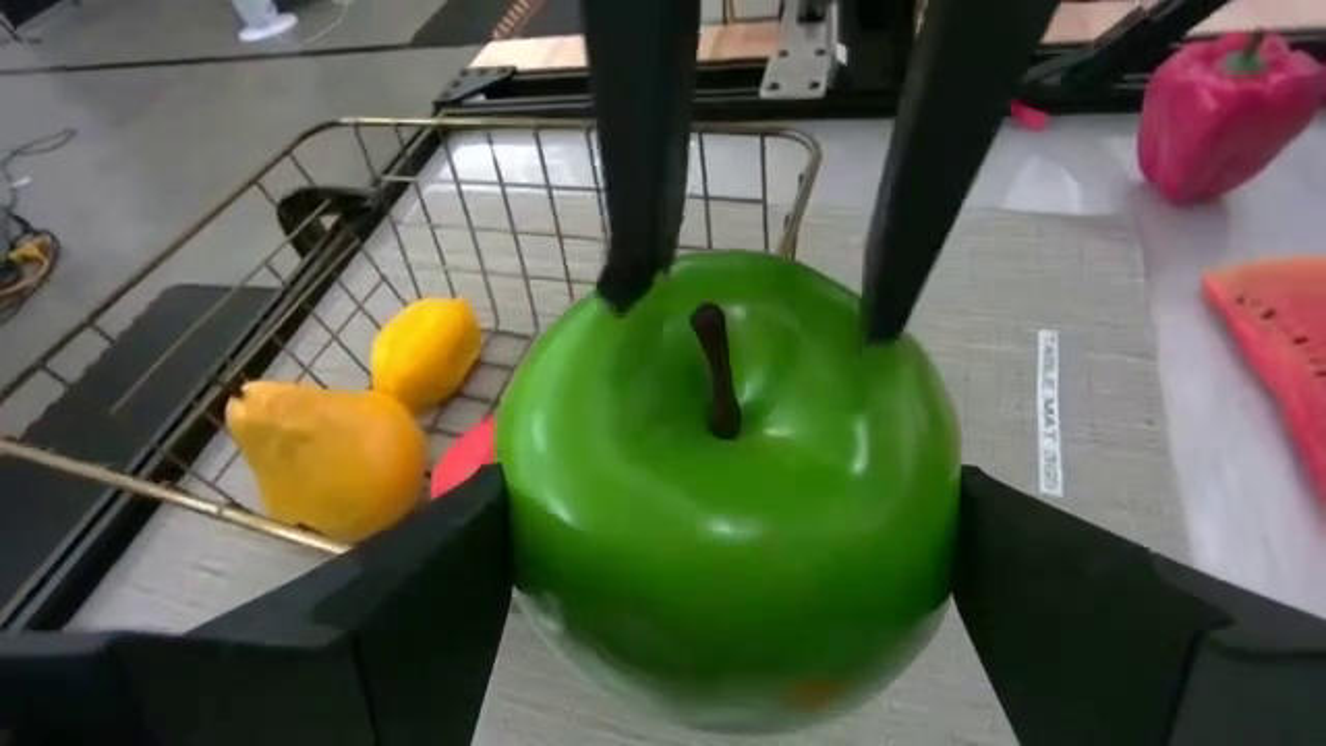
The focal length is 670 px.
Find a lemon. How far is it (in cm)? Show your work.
Pixel: (427, 347)
Edges: (384, 324), (470, 375)
Span in pixels = √((470 - 384)² + (375 - 324)²) = 100 px
Physical span ≈ 5.4 cm
Depth = focal length × physical span / span in pixels = 670 × 5.4 / 100 = 36.2 cm
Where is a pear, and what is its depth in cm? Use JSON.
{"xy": [328, 456], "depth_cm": 28.7}
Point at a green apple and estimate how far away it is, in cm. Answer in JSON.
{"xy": [724, 481], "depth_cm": 8.8}
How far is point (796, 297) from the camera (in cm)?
10.2
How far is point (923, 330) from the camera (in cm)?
35.5
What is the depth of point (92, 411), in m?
1.668
